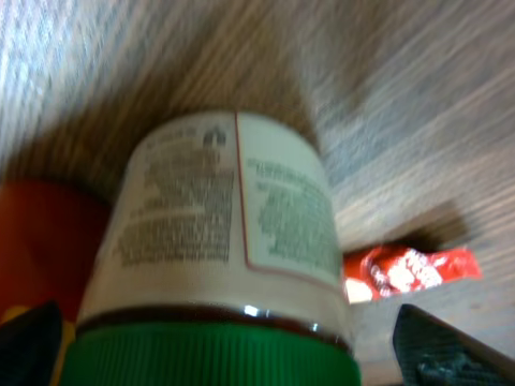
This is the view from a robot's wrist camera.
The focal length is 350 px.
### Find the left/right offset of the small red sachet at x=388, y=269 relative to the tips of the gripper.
6.8 centimetres right

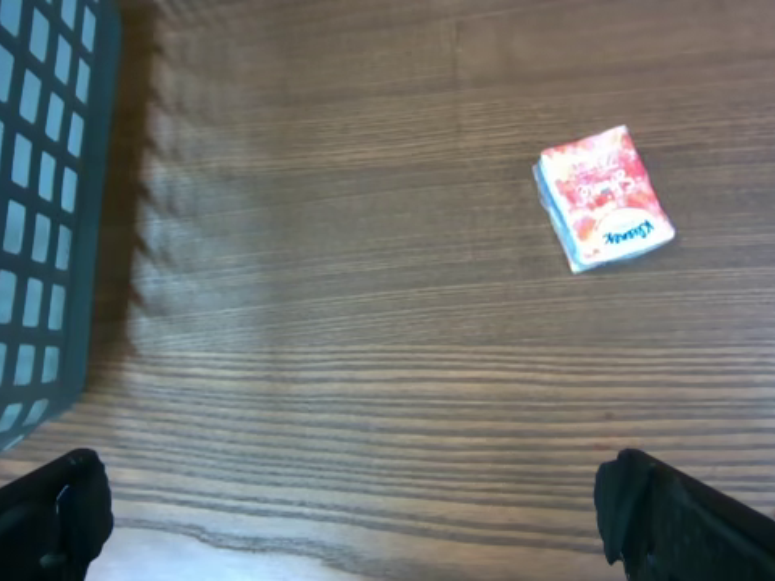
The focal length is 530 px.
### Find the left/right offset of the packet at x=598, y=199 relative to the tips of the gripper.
13.6 centimetres right

